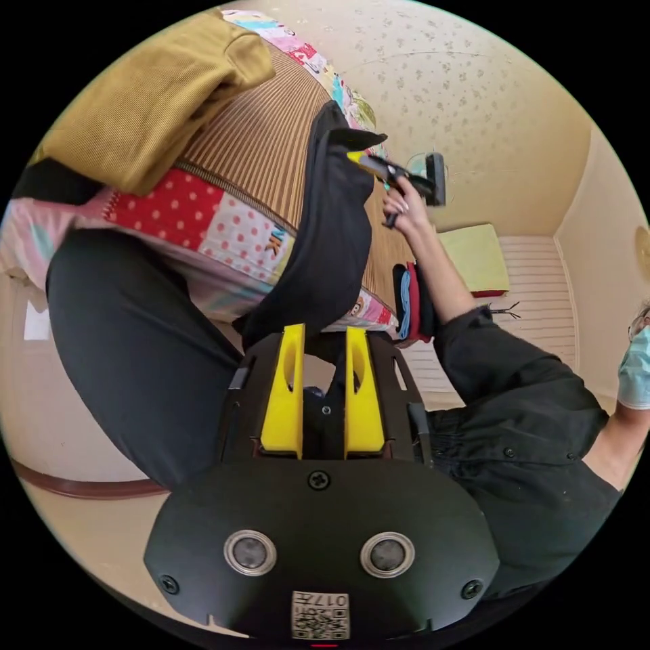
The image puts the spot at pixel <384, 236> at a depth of 33.9 inches.
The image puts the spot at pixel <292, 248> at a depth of 12.7 inches.
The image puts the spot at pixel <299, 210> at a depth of 12.7 inches.
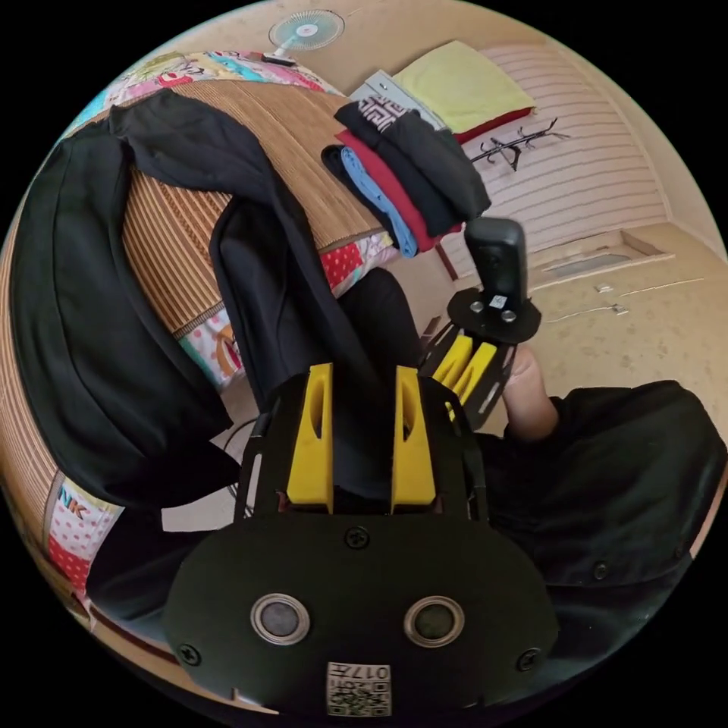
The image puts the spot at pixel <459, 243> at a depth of 86.5 inches.
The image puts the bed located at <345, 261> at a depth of 15.7 inches.
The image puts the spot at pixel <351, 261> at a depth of 16.2 inches.
